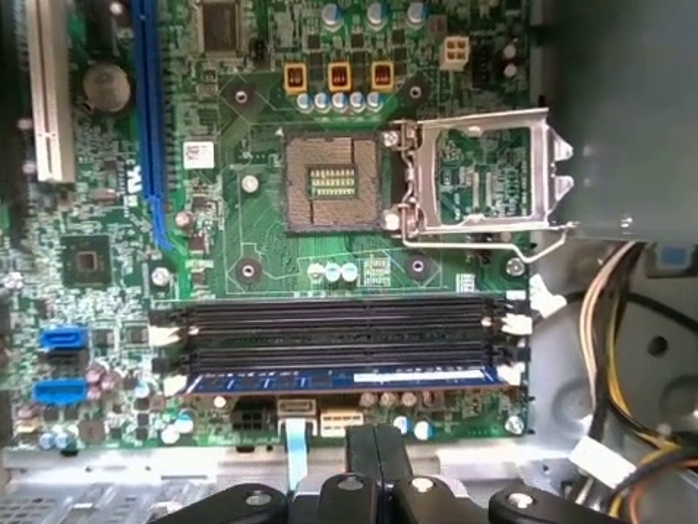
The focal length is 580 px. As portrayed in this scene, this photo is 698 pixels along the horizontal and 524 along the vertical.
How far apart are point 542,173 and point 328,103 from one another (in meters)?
0.093

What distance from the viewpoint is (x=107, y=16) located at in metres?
0.244

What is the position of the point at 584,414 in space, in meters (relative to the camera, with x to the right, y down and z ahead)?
(0.113, 0.073, 0.276)

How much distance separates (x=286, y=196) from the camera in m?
0.255

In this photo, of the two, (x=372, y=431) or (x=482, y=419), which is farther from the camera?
(x=482, y=419)

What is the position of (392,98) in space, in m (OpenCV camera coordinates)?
(0.019, -0.070, 0.253)

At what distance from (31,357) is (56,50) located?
0.441 ft

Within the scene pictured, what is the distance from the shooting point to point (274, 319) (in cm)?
25.2

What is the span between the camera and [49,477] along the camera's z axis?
0.883 feet

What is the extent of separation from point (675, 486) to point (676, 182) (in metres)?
0.135

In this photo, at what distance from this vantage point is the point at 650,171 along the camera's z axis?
17.7cm

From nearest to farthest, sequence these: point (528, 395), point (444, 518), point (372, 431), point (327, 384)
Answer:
point (444, 518), point (372, 431), point (327, 384), point (528, 395)

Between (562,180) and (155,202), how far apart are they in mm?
165

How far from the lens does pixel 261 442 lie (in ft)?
0.860

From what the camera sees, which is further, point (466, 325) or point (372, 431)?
point (466, 325)

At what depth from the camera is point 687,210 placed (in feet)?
0.523

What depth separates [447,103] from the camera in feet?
0.832

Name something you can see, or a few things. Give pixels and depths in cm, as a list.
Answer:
- ram (346,381): 23.9 cm
- open processor socket (337,185): 25.4 cm
- green motherboard (242,242): 25.5 cm
